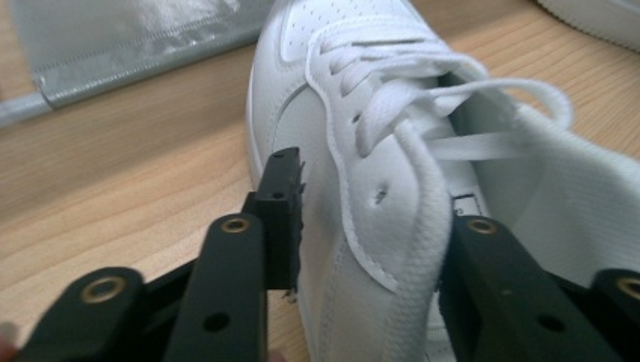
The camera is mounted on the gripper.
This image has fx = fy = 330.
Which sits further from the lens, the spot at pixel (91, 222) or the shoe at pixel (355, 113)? The spot at pixel (91, 222).
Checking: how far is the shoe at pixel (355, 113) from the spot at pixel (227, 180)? About 101 mm.
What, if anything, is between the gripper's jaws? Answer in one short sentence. The side of a white lace-up shoe is between the jaws.
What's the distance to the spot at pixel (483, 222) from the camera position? About 76 mm.
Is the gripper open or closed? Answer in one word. Open
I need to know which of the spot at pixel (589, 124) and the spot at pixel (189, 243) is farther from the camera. The spot at pixel (589, 124).
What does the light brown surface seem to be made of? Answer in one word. Wood
